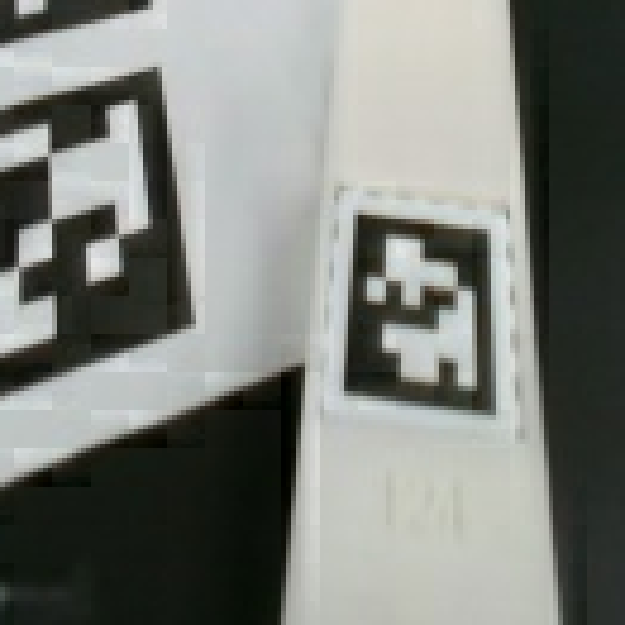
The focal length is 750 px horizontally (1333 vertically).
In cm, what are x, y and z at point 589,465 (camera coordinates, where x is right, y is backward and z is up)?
(4.7, -12.7, -1.5)

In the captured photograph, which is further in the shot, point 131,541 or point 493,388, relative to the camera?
point 131,541

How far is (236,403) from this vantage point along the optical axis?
0.134 meters

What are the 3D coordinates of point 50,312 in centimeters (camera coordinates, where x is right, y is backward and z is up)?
(-4.9, -14.4, 0.0)

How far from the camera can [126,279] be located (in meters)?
0.148

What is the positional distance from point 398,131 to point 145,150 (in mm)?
66

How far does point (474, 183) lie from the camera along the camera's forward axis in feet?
0.371

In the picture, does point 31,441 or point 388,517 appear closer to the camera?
point 388,517

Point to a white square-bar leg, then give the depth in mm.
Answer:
(422, 345), 100 mm

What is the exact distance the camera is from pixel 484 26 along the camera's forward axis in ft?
0.427

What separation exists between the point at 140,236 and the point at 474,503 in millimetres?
85

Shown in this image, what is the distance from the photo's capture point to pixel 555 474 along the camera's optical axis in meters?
0.127

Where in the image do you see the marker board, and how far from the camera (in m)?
[16,155], 0.163 m

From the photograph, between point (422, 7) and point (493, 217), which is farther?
point (422, 7)

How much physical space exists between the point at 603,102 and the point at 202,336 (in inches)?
3.77

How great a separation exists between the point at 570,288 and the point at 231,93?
0.256 feet

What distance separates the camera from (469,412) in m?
0.095

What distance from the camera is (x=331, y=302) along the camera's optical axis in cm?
10.3

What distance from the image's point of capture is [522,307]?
0.102 metres
